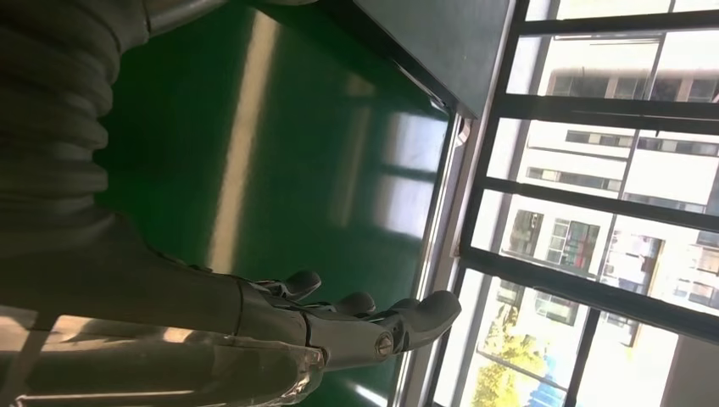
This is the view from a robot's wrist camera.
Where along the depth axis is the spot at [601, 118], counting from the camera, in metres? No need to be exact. Its depth is about 2.1 metres.
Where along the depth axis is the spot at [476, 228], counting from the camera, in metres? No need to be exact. Its depth is about 2.4 metres.
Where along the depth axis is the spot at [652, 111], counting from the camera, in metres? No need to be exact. Its depth is about 1.9 metres.
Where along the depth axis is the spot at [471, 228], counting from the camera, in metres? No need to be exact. Its depth is about 2.4 metres.
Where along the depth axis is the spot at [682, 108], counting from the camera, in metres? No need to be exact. Its depth is about 1.9 metres.
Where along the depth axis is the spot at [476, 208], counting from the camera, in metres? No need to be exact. Its depth is about 2.4 metres.
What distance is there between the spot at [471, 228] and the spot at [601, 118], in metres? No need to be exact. Roughly 1.0 metres in a straight line.
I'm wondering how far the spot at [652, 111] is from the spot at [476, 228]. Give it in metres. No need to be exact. Roughly 1.1 metres.
